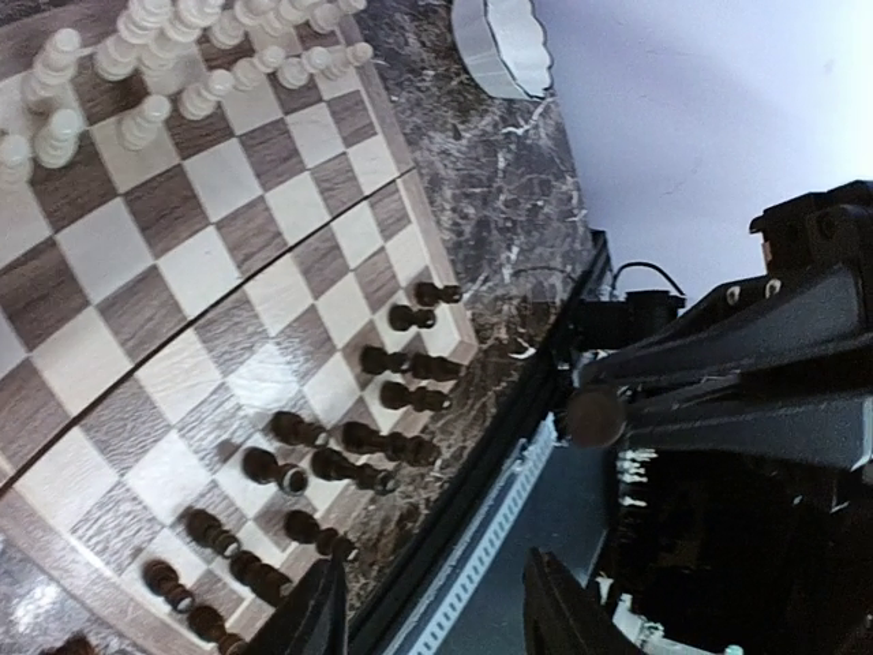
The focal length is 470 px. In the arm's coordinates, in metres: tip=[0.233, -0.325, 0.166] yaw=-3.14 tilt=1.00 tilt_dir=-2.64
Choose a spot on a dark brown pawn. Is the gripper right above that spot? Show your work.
Dark brown pawn: at (161, 579)
Where the gripper would land: (183, 465)
Error right in the picture ~ -0.021 m
Error up in the picture ~ -0.043 m
Picture right, in the arm's axes = (cos(yaw), sin(yaw)) = (cos(-3.14), sin(-3.14)) = (-1.000, -0.002)
Picture up, in the arm's axes = (-sin(yaw), cos(yaw)) = (0.002, -1.000)
Move = error right * picture right + error up * picture up = -0.021 * (-1.000, -0.002) + (-0.043) * (0.002, -1.000) = (0.021, 0.043) m
Goal = tip + move = (0.233, -0.325) + (0.021, 0.043) = (0.254, -0.282) m
Distance to move = sqrt(0.021**2 + 0.043**2) = 0.048 m
Lined up (within 0.02 m)? 0.048 >= 0.02, so no
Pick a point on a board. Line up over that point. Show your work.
Board: at (198, 283)
Where the gripper would land: (183, 465)
Error right in the picture ~ 0.010 m
Error up in the picture ~ 0.074 m
Picture right, in the arm's axes = (cos(yaw), sin(yaw)) = (cos(-3.14), sin(-3.14)) = (-1.000, -0.002)
Picture up, in the arm's axes = (-sin(yaw), cos(yaw)) = (0.002, -1.000)
Move = error right * picture right + error up * picture up = 0.010 * (-1.000, -0.002) + 0.074 * (0.002, -1.000) = (-0.010, -0.074) m
Goal = tip + move = (0.233, -0.325) + (-0.010, -0.074) = (0.223, -0.399) m
Distance to move = sqrt((-0.010)**2 + (-0.074)**2) = 0.075 m
Lined up already (within 0.02 m)? 0.075 >= 0.02, so no
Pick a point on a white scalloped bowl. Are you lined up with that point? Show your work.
White scalloped bowl: at (480, 30)
Where the gripper would land: (183, 465)
Error right in the picture ~ 0.228 m
Error up in the picture ~ 0.306 m
Picture right, in the arm's axes = (cos(yaw), sin(yaw)) = (cos(-3.14), sin(-3.14)) = (-1.000, -0.002)
Picture up, in the arm's axes = (-sin(yaw), cos(yaw)) = (0.002, -1.000)
Move = error right * picture right + error up * picture up = 0.228 * (-1.000, -0.002) + 0.306 * (0.002, -1.000) = (-0.227, -0.306) m
Goal = tip + move = (0.233, -0.325) + (-0.227, -0.306) = (0.006, -0.631) m
Distance to move = sqrt((-0.227)**2 + (-0.306)**2) = 0.381 m
Lined up (within 0.02 m)? 0.381 >= 0.02, so no
